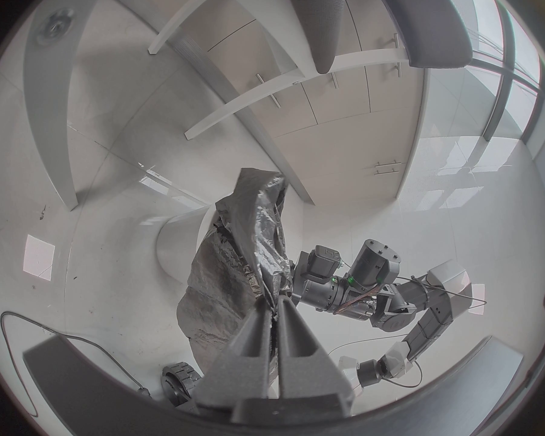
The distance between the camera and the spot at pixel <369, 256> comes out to 0.181 m.
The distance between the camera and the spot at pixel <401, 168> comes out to 0.729 m.
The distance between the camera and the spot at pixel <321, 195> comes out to 1.153 m.
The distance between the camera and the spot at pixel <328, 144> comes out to 0.683 m.
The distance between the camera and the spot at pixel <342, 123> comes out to 0.558 m.
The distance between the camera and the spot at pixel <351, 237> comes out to 1.101 m.
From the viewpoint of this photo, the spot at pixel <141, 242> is 0.293 m away.
